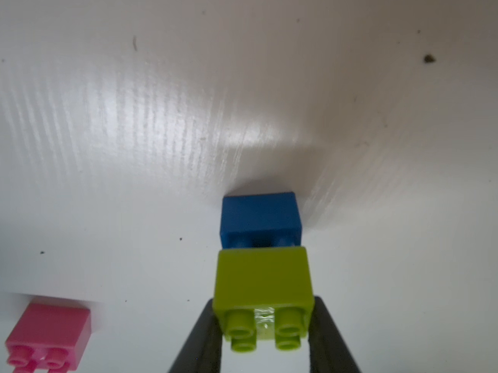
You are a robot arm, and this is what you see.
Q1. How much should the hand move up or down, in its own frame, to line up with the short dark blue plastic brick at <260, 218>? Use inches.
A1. The up/down move of the end effector in its own frame that lines it up with the short dark blue plastic brick at <260, 218> is 1.0 inches up.

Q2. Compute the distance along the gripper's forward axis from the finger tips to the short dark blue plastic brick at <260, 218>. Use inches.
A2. Ignoring sideways offset, the short dark blue plastic brick at <260, 218> is ahead of the fingertips along the approach axis by 0.9 inches.

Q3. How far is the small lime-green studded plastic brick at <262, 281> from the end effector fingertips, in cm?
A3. The small lime-green studded plastic brick at <262, 281> sits 2.0 centimetres from the gripper's fingertips.

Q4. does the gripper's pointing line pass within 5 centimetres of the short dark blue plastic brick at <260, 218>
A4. Yes

